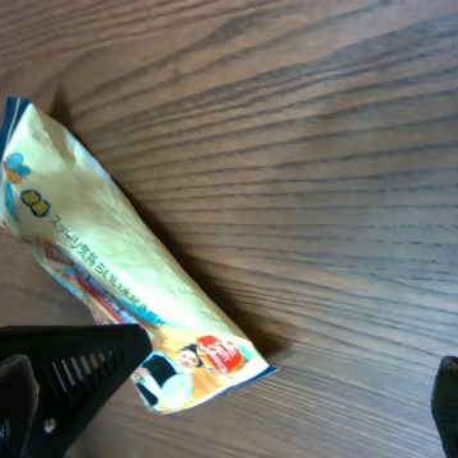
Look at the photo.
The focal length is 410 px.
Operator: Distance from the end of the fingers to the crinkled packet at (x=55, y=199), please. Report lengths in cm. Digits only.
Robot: 19.9
